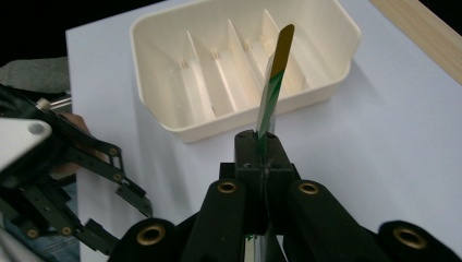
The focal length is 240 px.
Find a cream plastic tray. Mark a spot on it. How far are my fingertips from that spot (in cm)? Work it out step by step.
Where the fingertips would meet: at (249, 144), depth ≈ 11.2 cm
Cream plastic tray: at (204, 43), depth ≈ 33.4 cm
Ahead = object depth − fingertip depth = 33.4 − 11.2 = 22.2 cm
Right of the fingertips ≈ -4.6 cm
Down from the fingertips ≈ -13.0 cm
Total distance = √(ahead² + right² + down²) = √(22.2² + (-4.6)² + (-13.0)²) = 26.1 cm
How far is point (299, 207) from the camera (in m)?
0.064
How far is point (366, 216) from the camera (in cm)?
24.5
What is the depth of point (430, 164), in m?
0.262
